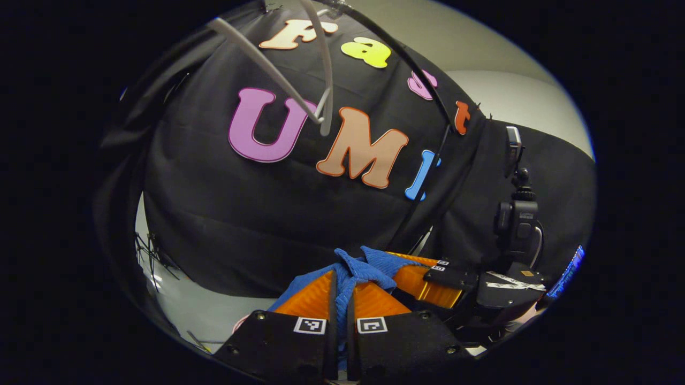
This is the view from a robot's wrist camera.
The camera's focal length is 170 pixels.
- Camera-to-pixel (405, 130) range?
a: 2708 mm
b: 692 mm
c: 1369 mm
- b
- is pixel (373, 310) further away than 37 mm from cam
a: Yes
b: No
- a
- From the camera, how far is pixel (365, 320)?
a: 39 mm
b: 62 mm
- b
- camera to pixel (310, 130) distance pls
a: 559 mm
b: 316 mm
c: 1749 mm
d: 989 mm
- a
